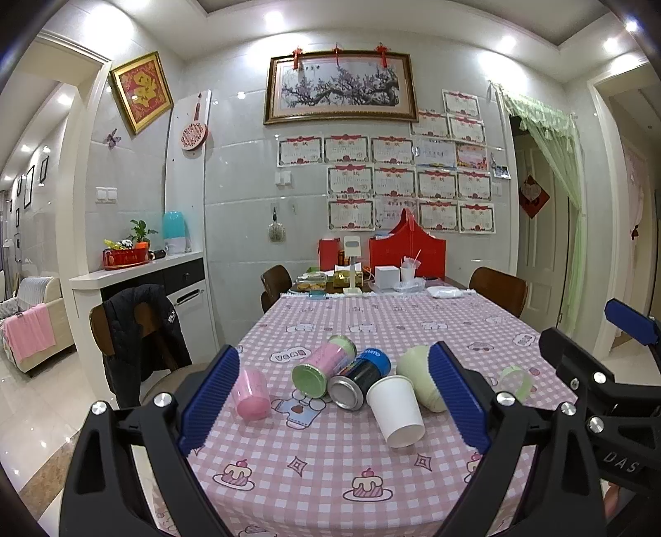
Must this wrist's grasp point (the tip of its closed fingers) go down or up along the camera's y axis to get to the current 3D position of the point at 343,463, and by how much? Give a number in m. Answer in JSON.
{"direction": "down", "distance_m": 0.198}

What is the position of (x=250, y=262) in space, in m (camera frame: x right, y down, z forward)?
(-0.509, -0.083, 1.543)

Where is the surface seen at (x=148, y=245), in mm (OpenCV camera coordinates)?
(-989, -163, 1110)

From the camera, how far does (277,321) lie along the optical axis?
2.405 ft

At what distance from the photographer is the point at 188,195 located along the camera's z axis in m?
1.453

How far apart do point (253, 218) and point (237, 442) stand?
1.391 metres

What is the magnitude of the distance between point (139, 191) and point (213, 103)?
793 millimetres

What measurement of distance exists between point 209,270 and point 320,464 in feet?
5.136

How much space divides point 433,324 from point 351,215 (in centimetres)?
93.5

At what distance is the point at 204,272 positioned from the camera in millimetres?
1539

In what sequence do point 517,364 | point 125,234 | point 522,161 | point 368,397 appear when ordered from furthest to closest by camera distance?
point 522,161, point 125,234, point 517,364, point 368,397

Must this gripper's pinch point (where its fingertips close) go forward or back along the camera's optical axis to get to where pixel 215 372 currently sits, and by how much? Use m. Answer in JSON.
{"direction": "back", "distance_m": 0.042}

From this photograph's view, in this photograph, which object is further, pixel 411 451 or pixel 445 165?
pixel 445 165

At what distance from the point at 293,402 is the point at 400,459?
0.657 ft

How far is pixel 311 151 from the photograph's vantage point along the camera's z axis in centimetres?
139.5

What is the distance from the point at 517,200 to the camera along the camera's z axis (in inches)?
53.25

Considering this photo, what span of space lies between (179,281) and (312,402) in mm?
1241

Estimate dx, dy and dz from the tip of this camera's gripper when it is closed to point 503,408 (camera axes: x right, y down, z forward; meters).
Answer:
(0.057, 0.009, -0.069)

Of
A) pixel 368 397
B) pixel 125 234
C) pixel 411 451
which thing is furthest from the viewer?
pixel 125 234

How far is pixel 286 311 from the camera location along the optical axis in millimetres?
834

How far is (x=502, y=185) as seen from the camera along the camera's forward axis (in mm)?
1344

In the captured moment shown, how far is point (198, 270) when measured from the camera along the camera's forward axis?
1481 mm

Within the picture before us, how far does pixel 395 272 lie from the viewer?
3.575 ft

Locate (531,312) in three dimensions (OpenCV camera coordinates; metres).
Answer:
(1.970, 0.365, 1.939)

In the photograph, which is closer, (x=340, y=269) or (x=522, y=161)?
(x=340, y=269)

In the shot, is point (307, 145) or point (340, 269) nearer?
point (340, 269)

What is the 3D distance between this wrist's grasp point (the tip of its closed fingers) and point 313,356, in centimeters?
30.8
